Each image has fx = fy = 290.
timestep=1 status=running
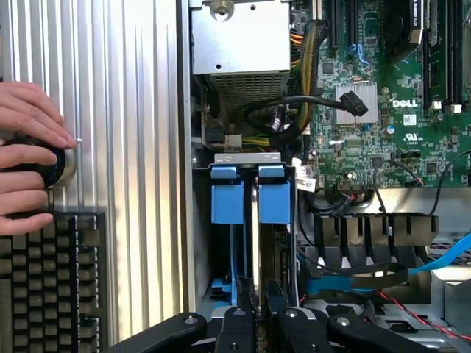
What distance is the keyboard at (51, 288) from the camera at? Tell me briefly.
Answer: Estimated at 13.4 in.
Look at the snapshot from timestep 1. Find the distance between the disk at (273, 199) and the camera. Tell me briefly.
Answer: The disk at (273, 199) sits about 7.7 in away.
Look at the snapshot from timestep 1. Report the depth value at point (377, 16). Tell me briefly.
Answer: It's roughly 12.6 in from the lens.
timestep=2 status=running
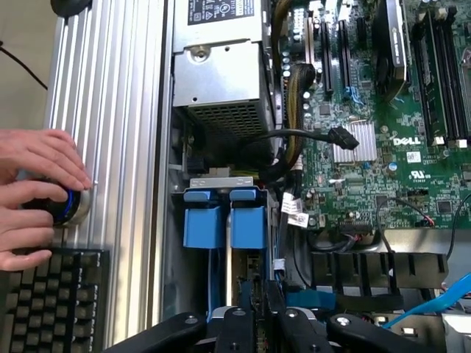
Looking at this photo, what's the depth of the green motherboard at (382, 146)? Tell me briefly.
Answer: Estimated at 12.4 in.
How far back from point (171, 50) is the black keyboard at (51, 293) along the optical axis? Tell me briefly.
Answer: By about 5.2 in.
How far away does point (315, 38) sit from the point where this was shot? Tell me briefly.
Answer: It's roughly 13.8 in from the lens.
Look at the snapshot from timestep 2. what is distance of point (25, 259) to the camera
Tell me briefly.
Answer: I'd say 12.6 in.
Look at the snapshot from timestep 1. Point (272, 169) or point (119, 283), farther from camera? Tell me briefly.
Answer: Point (119, 283) is further away.
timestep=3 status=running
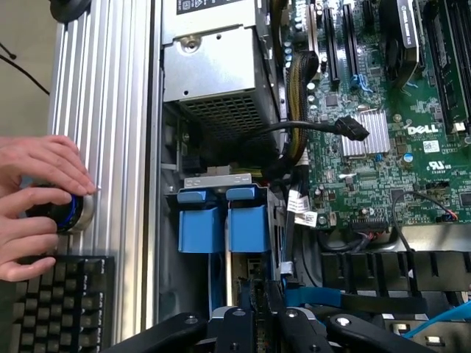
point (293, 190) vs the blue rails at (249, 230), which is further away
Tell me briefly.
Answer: I think point (293, 190).
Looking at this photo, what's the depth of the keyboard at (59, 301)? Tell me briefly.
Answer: That's 13.3 in.
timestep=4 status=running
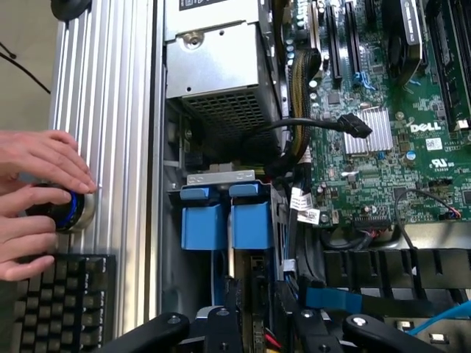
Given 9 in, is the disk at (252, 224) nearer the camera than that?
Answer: Yes
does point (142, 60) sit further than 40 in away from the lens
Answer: No
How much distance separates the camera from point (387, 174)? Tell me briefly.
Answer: Approximately 11.3 in.
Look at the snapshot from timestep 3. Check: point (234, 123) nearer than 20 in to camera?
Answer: Yes
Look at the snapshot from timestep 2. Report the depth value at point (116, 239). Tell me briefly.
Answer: I'd say 15.1 in.
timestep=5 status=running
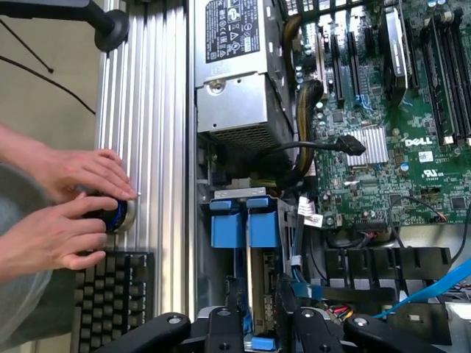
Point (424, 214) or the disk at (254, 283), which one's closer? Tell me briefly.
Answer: That would be the disk at (254, 283).
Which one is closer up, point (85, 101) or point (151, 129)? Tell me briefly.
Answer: Looks like point (151, 129).
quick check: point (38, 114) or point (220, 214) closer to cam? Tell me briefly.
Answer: Point (220, 214) is closest.
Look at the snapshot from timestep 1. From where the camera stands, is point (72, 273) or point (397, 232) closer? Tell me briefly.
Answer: Looks like point (397, 232).
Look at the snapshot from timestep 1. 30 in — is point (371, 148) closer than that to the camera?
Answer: Yes
